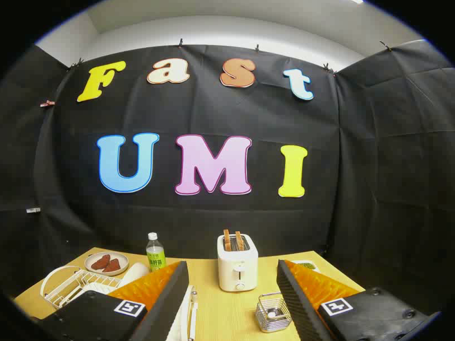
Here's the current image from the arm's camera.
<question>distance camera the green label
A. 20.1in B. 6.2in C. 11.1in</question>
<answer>A.</answer>
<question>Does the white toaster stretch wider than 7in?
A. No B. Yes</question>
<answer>A.</answer>
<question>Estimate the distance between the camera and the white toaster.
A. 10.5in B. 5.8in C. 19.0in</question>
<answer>C.</answer>
